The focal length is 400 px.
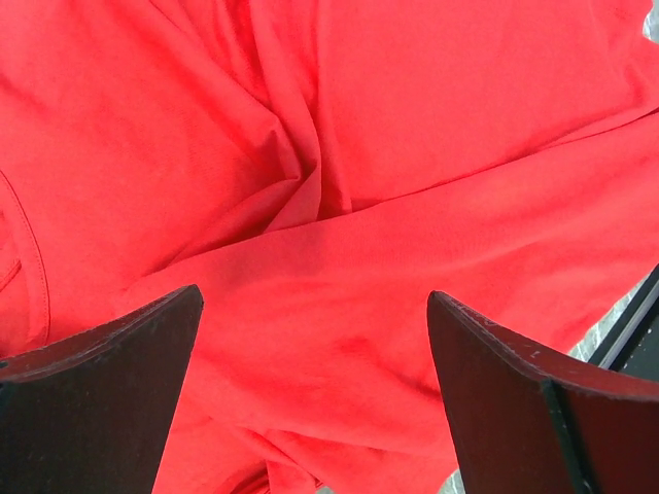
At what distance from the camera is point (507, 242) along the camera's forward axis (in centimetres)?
28.8

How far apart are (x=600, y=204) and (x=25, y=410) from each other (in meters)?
0.366

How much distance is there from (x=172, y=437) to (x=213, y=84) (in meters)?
0.220

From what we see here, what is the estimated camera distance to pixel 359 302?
0.904 feet

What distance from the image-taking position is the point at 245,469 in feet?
0.891

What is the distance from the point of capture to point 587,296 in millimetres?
344

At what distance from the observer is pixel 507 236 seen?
0.288m

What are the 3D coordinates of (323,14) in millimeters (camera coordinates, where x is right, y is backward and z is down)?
(-3, -249, -146)

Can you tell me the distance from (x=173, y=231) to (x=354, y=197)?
0.117 m

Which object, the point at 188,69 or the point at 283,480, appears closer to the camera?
the point at 188,69

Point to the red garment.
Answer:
[432,124]

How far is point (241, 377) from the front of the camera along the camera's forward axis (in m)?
0.233

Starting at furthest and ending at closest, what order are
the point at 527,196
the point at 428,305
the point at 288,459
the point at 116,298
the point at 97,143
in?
the point at 527,196
the point at 288,459
the point at 97,143
the point at 116,298
the point at 428,305

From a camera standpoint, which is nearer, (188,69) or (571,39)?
(188,69)

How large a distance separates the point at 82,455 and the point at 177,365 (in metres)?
0.048

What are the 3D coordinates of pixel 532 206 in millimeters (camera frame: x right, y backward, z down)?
(152, -297, -32)

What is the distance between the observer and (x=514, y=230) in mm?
290

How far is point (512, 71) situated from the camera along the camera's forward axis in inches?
11.92
